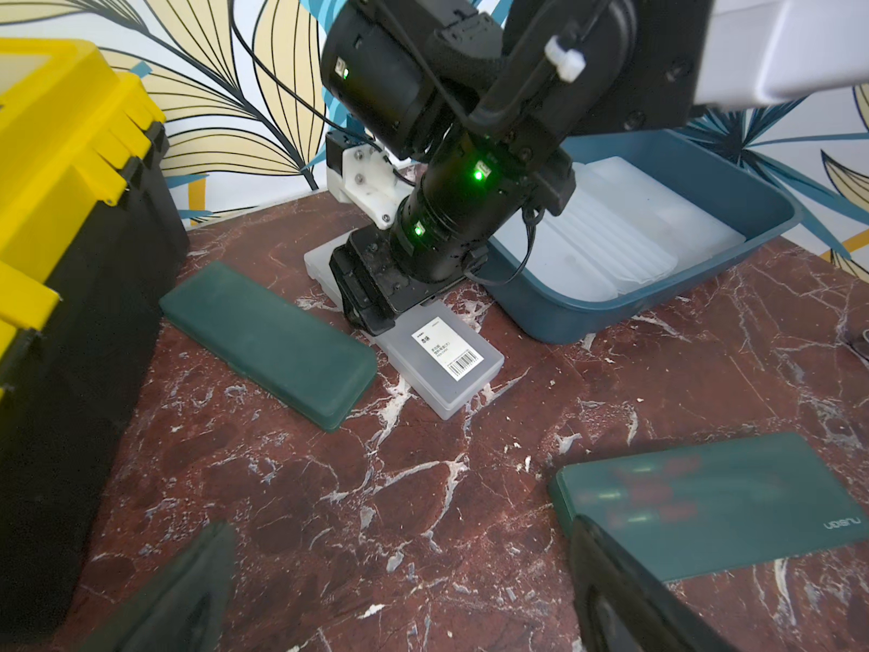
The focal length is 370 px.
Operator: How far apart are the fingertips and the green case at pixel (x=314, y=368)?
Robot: roughly 0.209 m
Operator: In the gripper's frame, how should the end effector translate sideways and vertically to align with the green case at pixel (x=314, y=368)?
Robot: left 0.067 m and down 0.074 m
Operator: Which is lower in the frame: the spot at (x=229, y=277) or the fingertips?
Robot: the fingertips
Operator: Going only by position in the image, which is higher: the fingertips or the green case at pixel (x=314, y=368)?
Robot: the green case at pixel (x=314, y=368)
